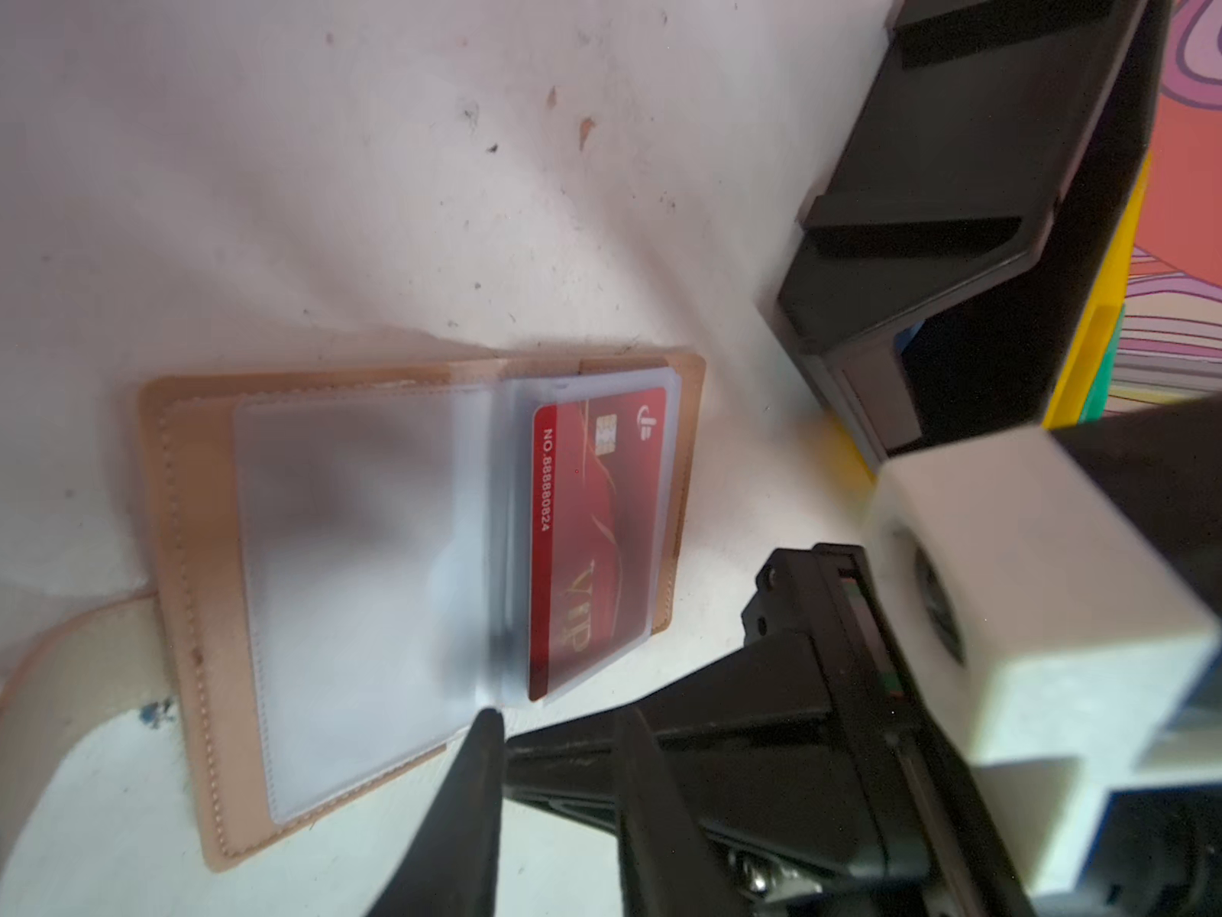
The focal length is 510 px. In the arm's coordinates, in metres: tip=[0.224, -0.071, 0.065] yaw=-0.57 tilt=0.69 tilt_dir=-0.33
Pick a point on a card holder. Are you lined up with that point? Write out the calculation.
Card holder: pixel (367, 609)
Where the gripper would land if lowered straight down: (415, 598)
Gap right in the picture: about -0.013 m
Gap up in the picture: about 0.001 m
Picture right, in the arm's axes = (cos(yaw), sin(yaw)) = (cos(-0.57), sin(-0.57)) = (0.842, -0.540)
Picture up, in the arm's axes = (-sin(yaw), cos(yaw)) = (0.540, 0.842)
Move = gap right * picture right + gap up * picture up = -0.013 * (0.842, -0.540) + 0.001 * (0.540, 0.842) = (-0.010, 0.008) m
New position = tip + move = (0.224, -0.071) + (-0.010, 0.008) = (0.214, -0.063) m
Length of the move = sqrt((-0.010)^2 + 0.008^2) = 0.013 m
Lined up (within 0.02 m)? 0.013 < 0.02, so yes
